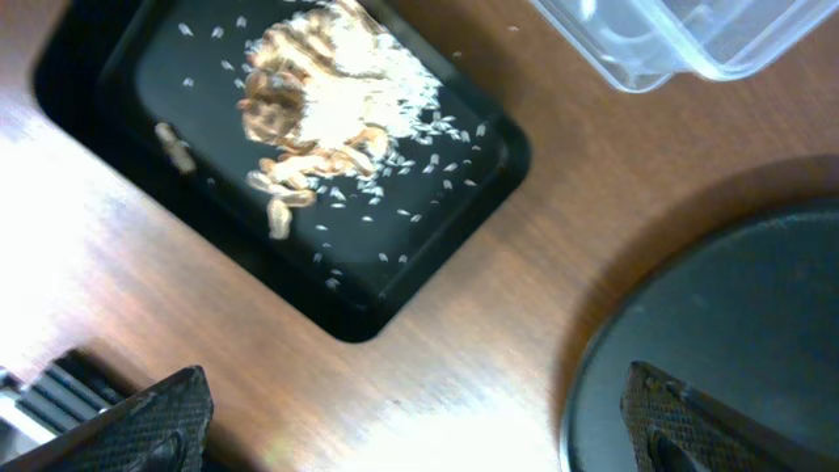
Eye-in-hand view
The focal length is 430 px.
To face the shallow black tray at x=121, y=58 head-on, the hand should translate twenty-one centimetres left and five centimetres up.
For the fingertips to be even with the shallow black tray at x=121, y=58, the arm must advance twenty-four centimetres.
